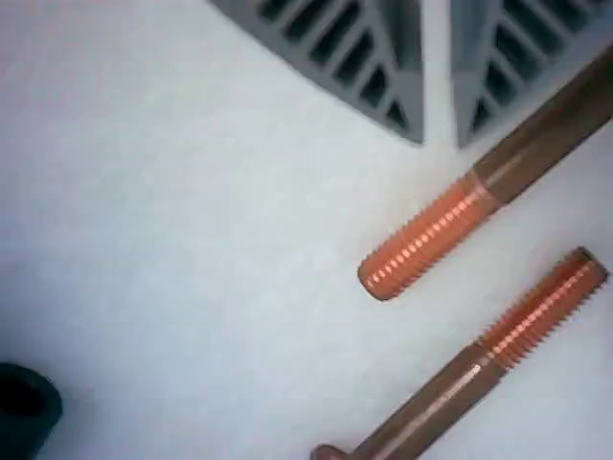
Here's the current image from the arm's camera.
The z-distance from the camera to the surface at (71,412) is 17.2 centimeters.
